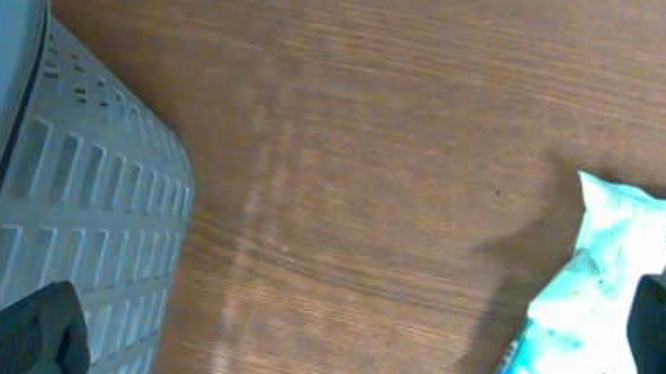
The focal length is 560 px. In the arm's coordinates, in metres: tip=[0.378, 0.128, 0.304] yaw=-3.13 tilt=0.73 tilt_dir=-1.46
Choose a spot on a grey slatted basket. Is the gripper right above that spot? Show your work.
Grey slatted basket: pixel (4, 171)
Going straight down, the gripper lands at: (396, 279)
Offset right in the image ≈ -0.103 m
Offset up in the image ≈ 0.032 m
Image right, in the arm's axes = (cos(yaw), sin(yaw)) = (cos(-3.13), sin(-3.13)) = (-1.000, -0.012)
Image up, in the arm's axes = (-sin(yaw), cos(yaw)) = (0.012, -1.000)
Move = offset right × image right + offset up × image up = -0.103 × (-1.000, -0.012) + 0.032 × (0.012, -1.000) = (0.103, -0.031) m
Goal = tip + move = (0.378, 0.128) + (0.103, -0.031) = (0.481, 0.097) m
Length of the move = √(0.103² + (-0.031)²) = 0.108 m
Lined up (within 0.02 m)? 0.108 ≥ 0.02, so no
